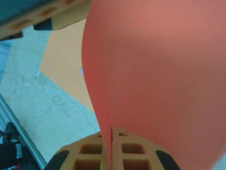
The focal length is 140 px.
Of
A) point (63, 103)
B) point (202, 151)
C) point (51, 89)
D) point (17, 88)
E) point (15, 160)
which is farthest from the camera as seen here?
point (17, 88)

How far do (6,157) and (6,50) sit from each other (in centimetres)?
37.9

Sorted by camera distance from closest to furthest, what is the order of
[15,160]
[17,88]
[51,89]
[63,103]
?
[63,103] → [51,89] → [15,160] → [17,88]

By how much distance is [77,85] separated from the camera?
274 millimetres

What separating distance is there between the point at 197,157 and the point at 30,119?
38.3 cm

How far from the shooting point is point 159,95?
0.152 m

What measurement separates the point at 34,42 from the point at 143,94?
1.224 ft

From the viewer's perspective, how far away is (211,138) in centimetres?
13.9

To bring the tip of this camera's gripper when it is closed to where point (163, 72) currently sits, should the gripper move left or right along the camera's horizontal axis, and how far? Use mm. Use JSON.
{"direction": "right", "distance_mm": 56}

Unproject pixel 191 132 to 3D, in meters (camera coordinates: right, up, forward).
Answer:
(0.081, -0.050, 0.143)

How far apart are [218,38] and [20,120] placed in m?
0.479

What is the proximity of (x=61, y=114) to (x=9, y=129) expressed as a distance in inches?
9.86

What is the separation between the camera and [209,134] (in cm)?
14.0

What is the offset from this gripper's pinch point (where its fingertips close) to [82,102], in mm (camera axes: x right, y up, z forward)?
(-56, 0, 169)

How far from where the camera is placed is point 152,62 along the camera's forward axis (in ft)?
0.504

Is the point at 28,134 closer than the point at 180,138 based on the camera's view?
No

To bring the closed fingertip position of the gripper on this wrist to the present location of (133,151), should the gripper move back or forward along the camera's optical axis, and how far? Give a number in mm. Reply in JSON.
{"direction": "back", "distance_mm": 20}

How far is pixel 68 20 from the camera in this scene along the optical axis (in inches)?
4.63

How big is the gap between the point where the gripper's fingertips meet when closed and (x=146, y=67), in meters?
0.087

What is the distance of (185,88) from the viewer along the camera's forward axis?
14.9 centimetres

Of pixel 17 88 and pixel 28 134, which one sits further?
pixel 17 88

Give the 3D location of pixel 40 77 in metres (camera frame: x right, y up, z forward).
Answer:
(-0.184, 0.018, 0.357)

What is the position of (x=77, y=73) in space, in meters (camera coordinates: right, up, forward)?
(-0.069, 0.021, 0.278)

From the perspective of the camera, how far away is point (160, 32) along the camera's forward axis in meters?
0.150

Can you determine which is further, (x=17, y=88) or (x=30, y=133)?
(x=17, y=88)

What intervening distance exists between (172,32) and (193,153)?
0.423 ft

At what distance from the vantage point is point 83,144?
70 mm
